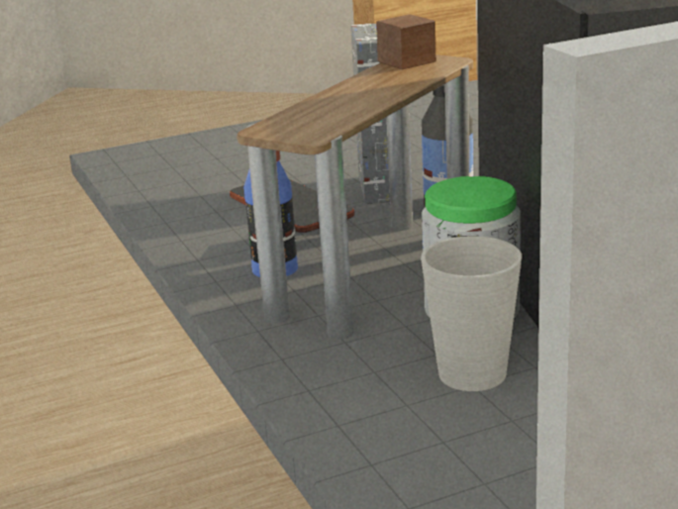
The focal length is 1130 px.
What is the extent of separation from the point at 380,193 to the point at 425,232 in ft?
1.013

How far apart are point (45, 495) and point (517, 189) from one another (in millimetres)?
1640

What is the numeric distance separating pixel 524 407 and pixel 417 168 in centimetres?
56.1

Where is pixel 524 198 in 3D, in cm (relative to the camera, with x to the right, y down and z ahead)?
(16.3, -4.9, 99.4)

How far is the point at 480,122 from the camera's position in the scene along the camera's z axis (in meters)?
1.102

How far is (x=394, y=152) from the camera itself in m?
1.184

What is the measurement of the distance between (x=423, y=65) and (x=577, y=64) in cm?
75.2

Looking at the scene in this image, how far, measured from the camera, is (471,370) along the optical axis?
899 millimetres

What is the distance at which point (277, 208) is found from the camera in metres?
0.997

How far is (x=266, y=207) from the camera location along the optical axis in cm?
99.1

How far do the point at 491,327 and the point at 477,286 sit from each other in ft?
0.135

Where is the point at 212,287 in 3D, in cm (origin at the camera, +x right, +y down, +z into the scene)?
(-12.5, 3.3, 111.6)

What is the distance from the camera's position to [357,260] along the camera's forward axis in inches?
45.42

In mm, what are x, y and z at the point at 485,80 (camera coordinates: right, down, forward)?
(138, -164, 1067)

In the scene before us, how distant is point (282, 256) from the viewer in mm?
1017

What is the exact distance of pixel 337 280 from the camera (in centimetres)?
98.0

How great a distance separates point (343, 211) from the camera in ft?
3.146

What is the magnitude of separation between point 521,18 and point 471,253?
20.0 cm
